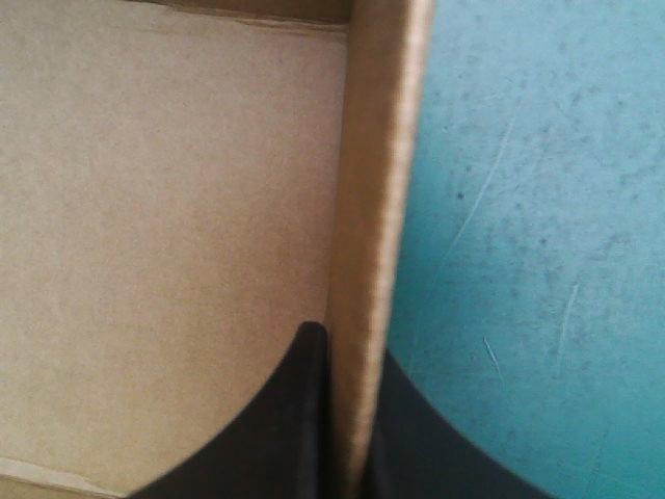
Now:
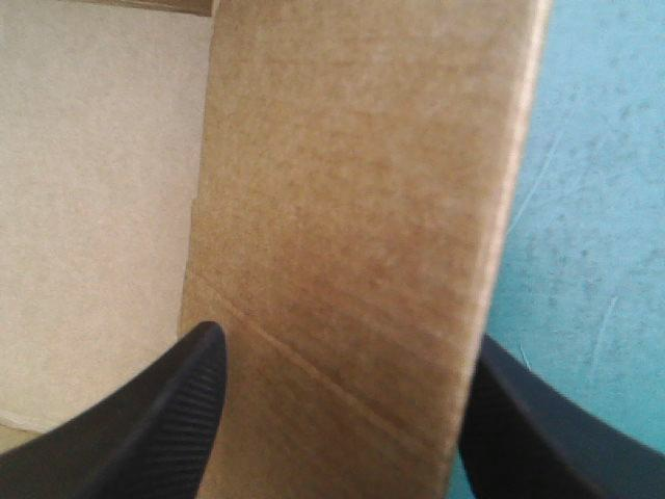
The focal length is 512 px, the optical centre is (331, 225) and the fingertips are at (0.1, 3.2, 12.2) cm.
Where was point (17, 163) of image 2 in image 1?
out of view
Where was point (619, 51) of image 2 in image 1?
[568, 35]
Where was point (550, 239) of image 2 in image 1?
[508, 229]
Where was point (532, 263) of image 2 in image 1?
[491, 254]
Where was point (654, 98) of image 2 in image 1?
[604, 81]
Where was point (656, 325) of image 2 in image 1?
[619, 311]
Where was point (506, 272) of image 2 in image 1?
[466, 264]
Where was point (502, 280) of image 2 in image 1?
[461, 272]
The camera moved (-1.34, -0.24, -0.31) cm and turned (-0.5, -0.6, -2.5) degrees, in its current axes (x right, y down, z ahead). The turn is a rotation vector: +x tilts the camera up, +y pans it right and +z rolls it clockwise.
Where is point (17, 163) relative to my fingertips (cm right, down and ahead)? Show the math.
In image 1: out of view, so can't triangulate
Estimated depth ~ 21.0 cm
Right of the camera ~ -12.7 cm
Down from the camera ~ -2.5 cm
From the fingertips = (right, down, depth) - fingertips = (-12.7, -2.5, 21.0) - (0.1, 3.2, 12.2) = (-12.8, -5.7, 8.8) cm
Between the fingers? no
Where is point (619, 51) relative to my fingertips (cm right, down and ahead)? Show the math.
In image 1: (568, 35)
Lens distortion: small
Without the rotation = (568, 35) rotated by (0.5, 0.6, 2.5) degrees = (584, 40)
Shift in x = 584 - 619 = -35 px
Pixels from centre = 584 - 331 = 253 px
Depth = (focal length * move right - pixels from centre * move ahead) / shift = (512 * (-1.34) - 253 * (-0.31)) / (-35) = (-686.08 - (-78.43)) / (-35) = -607.65 / (-35) = 17.4 cm
Right of the camera = (x - centre x) * depth / focal length = (619 - 331) * 17.4 / 512 = 9.8 cm
Down from the camera = (y - centre y) * depth / focal length = (51 - 225) * 17.4 / 512 = -5.9 cm
From the fingertips = (right, down, depth) - fingertips = (9.8, -5.9, 17.4) - (0.1, 3.2, 12.2) = (9.7, -9.1, 5.2) cm
Between the fingers? no
